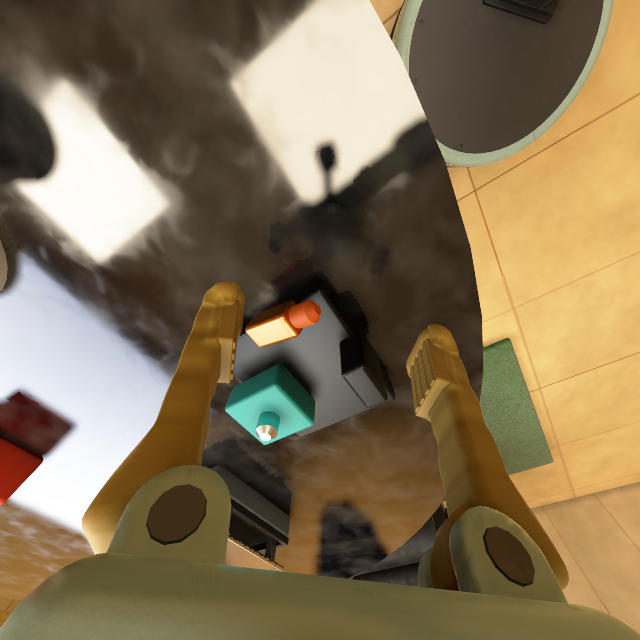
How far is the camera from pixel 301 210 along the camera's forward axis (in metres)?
0.17

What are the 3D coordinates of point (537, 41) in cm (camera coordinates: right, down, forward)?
(44.0, -56.3, 54.9)

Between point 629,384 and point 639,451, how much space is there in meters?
0.58

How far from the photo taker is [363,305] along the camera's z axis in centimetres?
20.8

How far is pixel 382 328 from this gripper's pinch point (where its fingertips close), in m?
0.09

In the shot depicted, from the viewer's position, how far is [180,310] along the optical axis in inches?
8.41

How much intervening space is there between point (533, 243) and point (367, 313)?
1051mm

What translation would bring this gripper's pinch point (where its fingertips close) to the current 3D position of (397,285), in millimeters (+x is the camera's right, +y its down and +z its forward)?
(52, -30, 64)

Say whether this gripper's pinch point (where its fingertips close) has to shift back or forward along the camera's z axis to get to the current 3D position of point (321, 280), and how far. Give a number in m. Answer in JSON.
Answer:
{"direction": "forward", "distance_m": 0.057}

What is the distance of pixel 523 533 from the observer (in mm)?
58

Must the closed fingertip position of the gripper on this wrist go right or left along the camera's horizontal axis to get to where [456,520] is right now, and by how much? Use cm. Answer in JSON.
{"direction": "right", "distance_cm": 2.7}

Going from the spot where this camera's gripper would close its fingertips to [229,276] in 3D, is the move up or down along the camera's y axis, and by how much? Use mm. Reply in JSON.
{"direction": "up", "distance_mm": 37}

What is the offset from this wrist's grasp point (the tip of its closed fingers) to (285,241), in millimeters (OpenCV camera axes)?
(-29, -58, 50)

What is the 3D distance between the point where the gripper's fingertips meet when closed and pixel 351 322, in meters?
0.08

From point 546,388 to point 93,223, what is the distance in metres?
1.68

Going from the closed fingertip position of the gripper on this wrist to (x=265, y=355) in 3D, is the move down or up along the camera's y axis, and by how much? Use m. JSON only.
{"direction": "down", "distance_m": 0.022}

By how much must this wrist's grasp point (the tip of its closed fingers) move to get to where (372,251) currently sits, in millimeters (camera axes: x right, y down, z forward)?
(31, -52, 52)

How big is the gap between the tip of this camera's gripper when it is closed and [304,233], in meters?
0.08

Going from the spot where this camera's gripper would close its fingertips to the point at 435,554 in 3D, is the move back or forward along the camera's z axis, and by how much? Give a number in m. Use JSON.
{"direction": "back", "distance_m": 0.072}

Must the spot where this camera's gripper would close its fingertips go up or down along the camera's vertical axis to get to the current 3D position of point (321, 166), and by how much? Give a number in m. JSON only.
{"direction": "up", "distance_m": 0.097}
